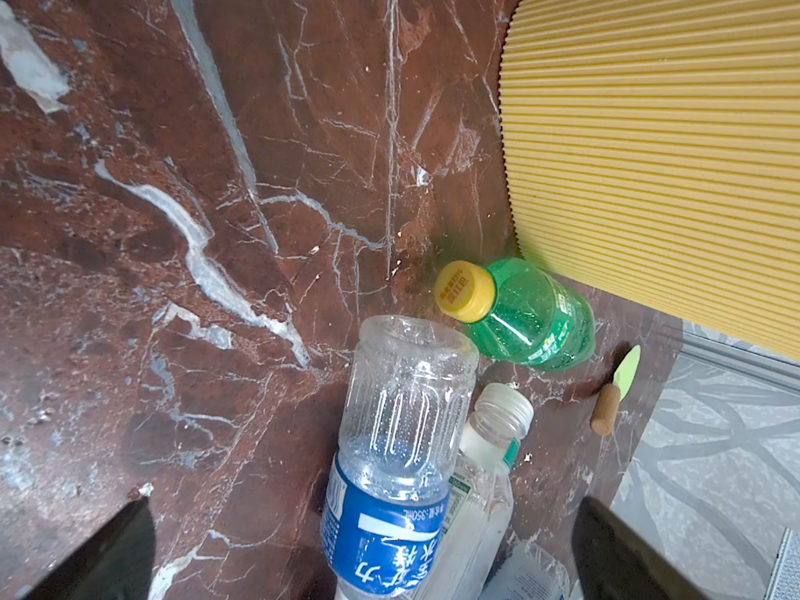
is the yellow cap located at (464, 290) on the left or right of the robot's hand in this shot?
Right.
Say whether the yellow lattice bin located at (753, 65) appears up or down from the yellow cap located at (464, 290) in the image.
Up.
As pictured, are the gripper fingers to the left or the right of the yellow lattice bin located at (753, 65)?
Left.
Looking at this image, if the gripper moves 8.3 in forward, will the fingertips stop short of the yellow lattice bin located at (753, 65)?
Nope.
